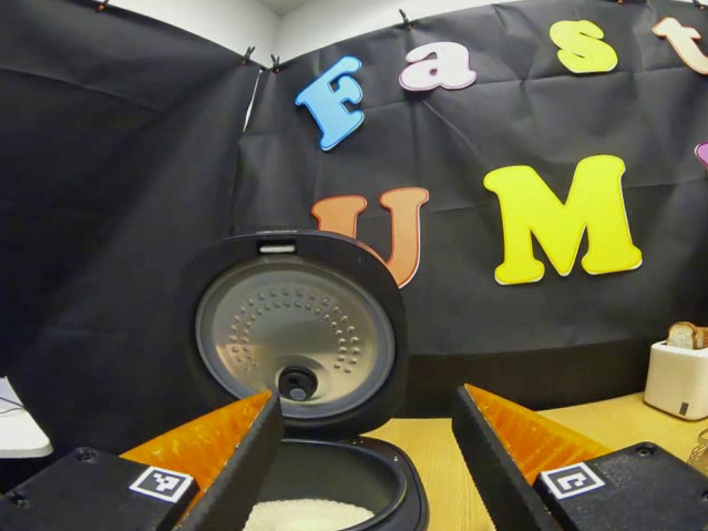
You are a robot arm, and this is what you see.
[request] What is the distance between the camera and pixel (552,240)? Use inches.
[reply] 25.6
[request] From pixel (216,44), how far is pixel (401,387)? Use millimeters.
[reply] 1289
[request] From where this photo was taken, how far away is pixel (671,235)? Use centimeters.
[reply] 51.9
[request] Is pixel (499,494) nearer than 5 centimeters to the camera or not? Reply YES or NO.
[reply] NO
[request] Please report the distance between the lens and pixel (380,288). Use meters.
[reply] 0.295
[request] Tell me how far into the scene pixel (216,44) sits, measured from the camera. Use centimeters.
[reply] 93.6
